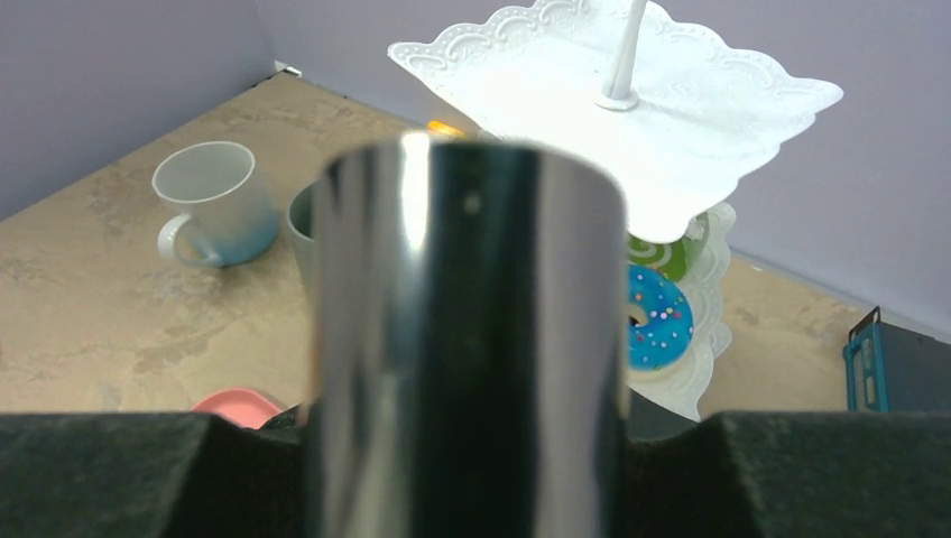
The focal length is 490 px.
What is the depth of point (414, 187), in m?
0.066
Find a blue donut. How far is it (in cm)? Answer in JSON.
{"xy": [658, 339], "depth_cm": 25.4}
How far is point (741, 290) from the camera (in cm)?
47.3
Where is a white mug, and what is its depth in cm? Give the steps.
Location: (193, 173)
Edge pixels: (211, 141), (220, 265)
Apparent size = sqrt((220 - 211)**2 + (265 - 141)**2) = 124 px
True size ~ 11.9 cm
Distance from the camera = focal length * true size / apparent size = 490 * 11.9 / 124 = 47.0 cm
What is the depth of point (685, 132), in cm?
20.2
